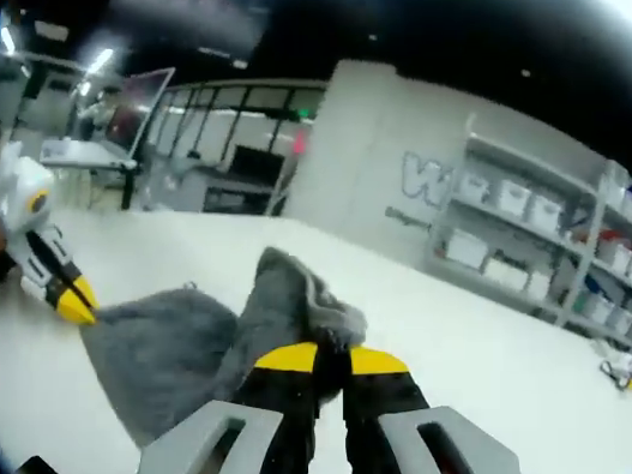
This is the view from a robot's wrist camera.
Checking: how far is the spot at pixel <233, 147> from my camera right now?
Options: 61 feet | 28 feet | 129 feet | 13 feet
13 feet
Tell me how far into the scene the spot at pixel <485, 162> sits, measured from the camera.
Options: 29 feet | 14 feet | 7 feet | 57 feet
7 feet
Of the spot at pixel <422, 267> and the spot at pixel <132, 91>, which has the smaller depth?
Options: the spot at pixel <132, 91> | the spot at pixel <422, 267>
the spot at pixel <132, 91>
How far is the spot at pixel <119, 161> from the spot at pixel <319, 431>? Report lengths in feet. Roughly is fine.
2 feet
